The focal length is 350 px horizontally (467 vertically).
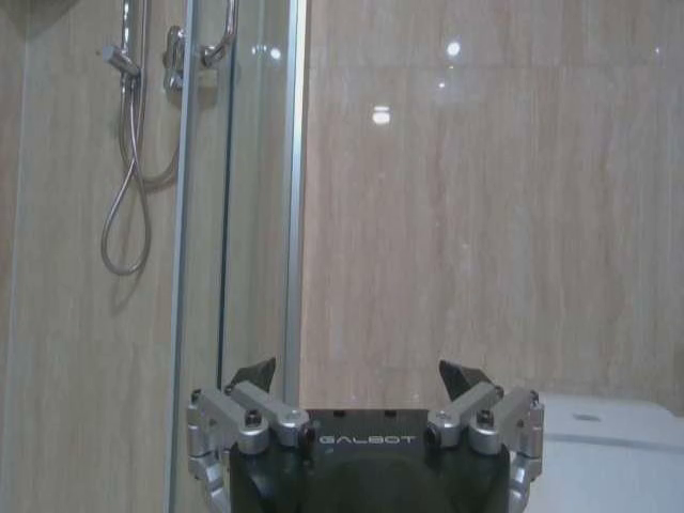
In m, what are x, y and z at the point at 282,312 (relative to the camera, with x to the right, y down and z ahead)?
(-0.144, 0.091, 0.830)

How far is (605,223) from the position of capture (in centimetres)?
83.3

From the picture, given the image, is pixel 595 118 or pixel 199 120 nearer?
pixel 199 120

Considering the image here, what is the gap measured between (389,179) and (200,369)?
1.953ft

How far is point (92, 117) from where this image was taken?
3.245 ft

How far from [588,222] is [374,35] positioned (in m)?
0.647

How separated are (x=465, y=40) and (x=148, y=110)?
2.860 ft

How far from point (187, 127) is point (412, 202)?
565 mm

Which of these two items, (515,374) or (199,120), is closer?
(199,120)

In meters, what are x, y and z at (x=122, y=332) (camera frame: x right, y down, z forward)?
(-0.589, 0.143, 0.927)

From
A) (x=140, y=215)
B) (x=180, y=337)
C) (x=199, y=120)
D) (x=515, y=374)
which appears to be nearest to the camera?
(x=180, y=337)

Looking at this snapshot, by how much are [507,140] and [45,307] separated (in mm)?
1270

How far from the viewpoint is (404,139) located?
906 mm

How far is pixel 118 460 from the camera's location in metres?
0.897

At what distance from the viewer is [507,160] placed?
2.870ft

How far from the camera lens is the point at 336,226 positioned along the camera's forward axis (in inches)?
35.57

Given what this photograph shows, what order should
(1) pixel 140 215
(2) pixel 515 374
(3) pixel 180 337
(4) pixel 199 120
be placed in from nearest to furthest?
(3) pixel 180 337
(4) pixel 199 120
(2) pixel 515 374
(1) pixel 140 215

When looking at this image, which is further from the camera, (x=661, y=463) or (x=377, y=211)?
(x=377, y=211)

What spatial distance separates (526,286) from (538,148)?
265mm

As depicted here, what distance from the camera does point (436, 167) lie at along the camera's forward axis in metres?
0.893

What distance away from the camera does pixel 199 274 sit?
0.480m

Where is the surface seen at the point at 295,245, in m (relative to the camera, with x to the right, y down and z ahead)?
(-0.119, -0.030, 0.869)

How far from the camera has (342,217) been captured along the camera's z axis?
2.967ft
